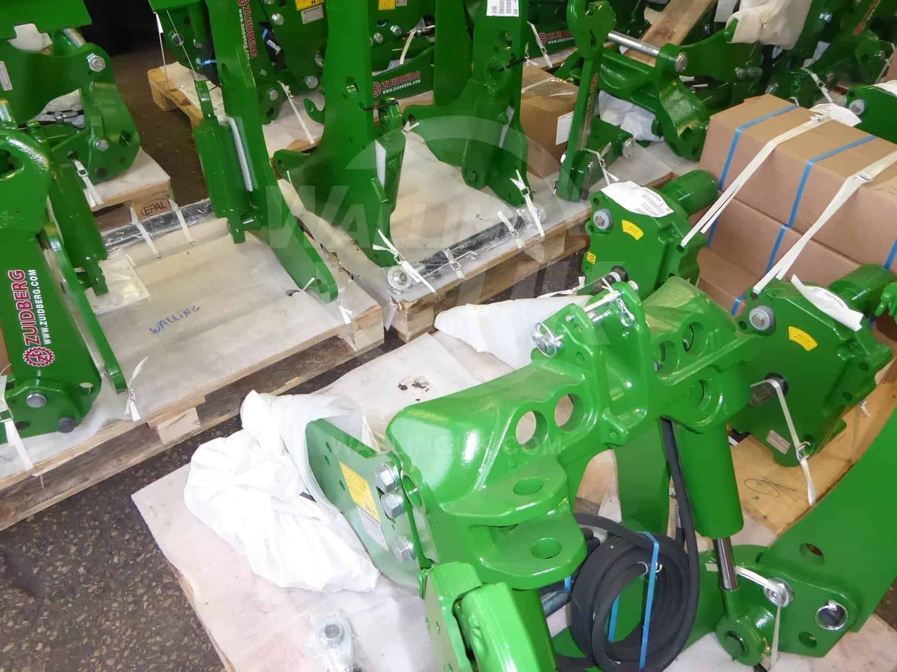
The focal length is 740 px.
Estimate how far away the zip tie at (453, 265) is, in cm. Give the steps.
Endpoints: (445, 248), (463, 280)
True size ~ 10.7 cm
Size in the image = sqrt((463 - 445)**2 + (280 - 248)**2) = 37 px
Depth = focal length * true size / size in the image = 740 * 10.7 / 37 = 214.0 cm
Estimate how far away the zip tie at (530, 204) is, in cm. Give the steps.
Endpoints: (516, 174), (544, 232)
True size ~ 20.8 cm
Size in the image = sqrt((544 - 516)**2 + (232 - 174)**2) = 64 px
Depth = focal length * true size / size in the image = 740 * 20.8 / 64 = 240.5 cm
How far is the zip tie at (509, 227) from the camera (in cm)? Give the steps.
Endpoints: (500, 210), (523, 247)
True size ~ 13.9 cm
Size in the image = sqrt((523 - 500)**2 + (247 - 210)**2) = 44 px
Depth = focal length * true size / size in the image = 740 * 13.9 / 44 = 233.8 cm
